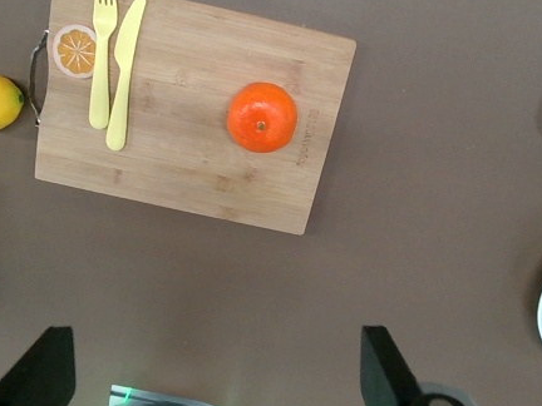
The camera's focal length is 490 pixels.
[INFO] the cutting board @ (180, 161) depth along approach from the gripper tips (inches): 16
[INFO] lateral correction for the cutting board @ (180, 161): left
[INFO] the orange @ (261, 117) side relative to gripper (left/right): right
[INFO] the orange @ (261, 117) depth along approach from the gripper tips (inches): 13
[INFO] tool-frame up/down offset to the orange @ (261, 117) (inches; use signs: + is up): 3
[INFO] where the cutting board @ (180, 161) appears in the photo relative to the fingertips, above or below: above
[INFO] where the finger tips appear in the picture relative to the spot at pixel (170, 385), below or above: above
